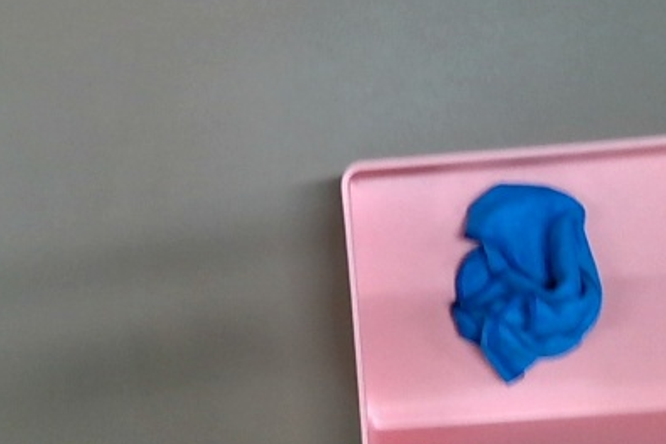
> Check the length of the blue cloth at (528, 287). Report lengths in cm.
around 15.4 centimeters
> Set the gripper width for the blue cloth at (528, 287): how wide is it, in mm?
around 105 millimeters
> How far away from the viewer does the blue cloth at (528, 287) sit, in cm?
around 49.3 centimeters
